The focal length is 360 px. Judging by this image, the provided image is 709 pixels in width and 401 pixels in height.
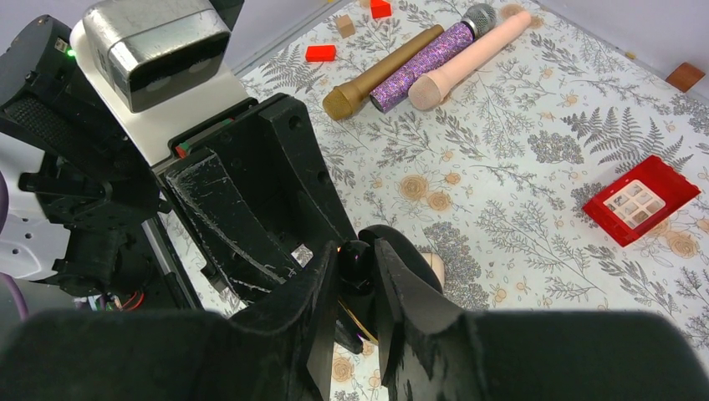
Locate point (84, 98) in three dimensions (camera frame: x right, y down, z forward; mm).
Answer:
(-140, -54, 183)

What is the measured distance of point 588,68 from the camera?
0.531m

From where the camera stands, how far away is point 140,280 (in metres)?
0.509

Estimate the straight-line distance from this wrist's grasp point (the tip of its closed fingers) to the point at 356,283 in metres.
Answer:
0.014

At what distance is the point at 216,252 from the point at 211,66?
89mm

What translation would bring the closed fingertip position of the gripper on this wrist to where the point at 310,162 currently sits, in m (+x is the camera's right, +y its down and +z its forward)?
(-0.023, -0.040, 0.037)

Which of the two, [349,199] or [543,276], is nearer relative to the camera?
[543,276]

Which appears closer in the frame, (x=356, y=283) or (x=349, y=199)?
(x=356, y=283)

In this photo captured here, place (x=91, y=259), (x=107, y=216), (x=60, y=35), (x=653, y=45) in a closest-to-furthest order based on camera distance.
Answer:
(x=60, y=35)
(x=107, y=216)
(x=91, y=259)
(x=653, y=45)

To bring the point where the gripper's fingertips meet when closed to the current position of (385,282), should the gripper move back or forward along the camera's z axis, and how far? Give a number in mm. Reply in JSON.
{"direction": "back", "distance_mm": 49}

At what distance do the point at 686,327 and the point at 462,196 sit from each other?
0.277m

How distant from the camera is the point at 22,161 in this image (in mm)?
233

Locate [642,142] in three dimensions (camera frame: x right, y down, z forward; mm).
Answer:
(376, -82, 472)

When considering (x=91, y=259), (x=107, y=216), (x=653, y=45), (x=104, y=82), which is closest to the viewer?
(x=104, y=82)

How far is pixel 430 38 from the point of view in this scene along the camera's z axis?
22.67 inches

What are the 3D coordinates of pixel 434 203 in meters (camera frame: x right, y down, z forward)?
(0.104, -0.002, 0.495)

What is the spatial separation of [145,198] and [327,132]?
348 mm

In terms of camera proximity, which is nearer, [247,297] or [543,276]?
[247,297]

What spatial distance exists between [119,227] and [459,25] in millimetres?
530

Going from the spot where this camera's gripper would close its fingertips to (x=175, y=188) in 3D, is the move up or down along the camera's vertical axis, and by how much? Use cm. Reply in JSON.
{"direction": "up", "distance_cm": 2.5}

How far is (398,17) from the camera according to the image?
642 mm

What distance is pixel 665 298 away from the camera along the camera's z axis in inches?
15.76

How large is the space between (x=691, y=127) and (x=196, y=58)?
59.9cm

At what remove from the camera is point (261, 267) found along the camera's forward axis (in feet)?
0.554

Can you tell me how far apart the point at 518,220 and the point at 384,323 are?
416mm

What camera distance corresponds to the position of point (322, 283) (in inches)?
3.85

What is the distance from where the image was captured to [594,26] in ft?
1.830
